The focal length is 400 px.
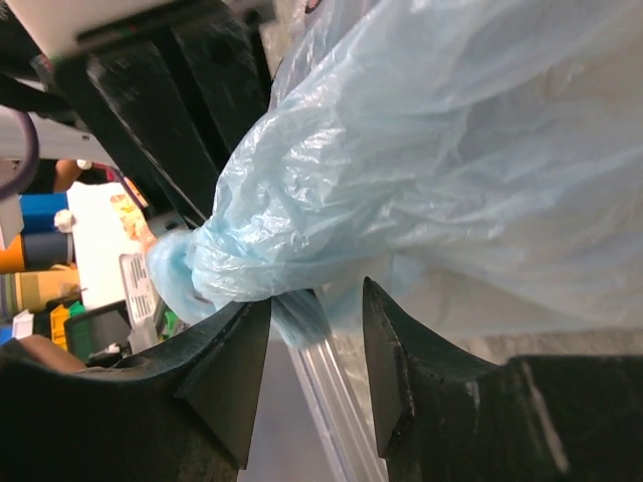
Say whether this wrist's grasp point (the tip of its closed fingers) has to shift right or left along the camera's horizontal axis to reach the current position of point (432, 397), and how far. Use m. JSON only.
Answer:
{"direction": "right", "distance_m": 0.018}

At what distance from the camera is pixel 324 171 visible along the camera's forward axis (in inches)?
4.34

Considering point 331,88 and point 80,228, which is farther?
point 80,228

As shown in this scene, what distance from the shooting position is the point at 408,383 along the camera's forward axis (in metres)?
0.07

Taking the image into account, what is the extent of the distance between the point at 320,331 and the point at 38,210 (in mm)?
2791

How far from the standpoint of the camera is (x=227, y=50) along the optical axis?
12.6cm

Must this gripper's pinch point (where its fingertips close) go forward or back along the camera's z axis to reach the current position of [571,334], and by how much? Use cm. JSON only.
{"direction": "forward", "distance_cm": 8.2}

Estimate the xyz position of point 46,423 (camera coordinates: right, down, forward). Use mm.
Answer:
(-28, 18, 38)

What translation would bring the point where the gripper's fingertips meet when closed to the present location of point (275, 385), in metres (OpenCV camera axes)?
(-0.071, 0.190, 0.412)

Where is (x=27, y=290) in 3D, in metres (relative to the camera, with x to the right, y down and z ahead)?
(-1.637, 0.281, 2.120)

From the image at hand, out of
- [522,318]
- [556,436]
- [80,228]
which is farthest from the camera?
[80,228]

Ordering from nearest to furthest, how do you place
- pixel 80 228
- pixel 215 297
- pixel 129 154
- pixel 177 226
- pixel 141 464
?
pixel 141 464
pixel 215 297
pixel 129 154
pixel 177 226
pixel 80 228

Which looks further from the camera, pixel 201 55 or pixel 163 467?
pixel 201 55

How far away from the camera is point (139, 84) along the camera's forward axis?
0.12m

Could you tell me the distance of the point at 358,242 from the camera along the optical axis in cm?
12.1

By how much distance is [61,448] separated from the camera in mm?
41

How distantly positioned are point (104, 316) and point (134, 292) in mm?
342

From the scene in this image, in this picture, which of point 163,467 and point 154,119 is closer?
point 163,467

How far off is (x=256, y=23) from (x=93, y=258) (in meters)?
2.39

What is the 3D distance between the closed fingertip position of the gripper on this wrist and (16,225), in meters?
1.15

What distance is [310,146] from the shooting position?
0.364ft

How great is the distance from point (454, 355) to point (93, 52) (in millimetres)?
130

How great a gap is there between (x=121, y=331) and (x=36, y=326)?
1.583ft

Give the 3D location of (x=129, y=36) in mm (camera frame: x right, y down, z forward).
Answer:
(-61, -61, 118)

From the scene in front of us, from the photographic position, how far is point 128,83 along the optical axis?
0.12m

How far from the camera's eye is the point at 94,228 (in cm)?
221.0

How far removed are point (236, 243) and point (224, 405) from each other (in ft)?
0.16
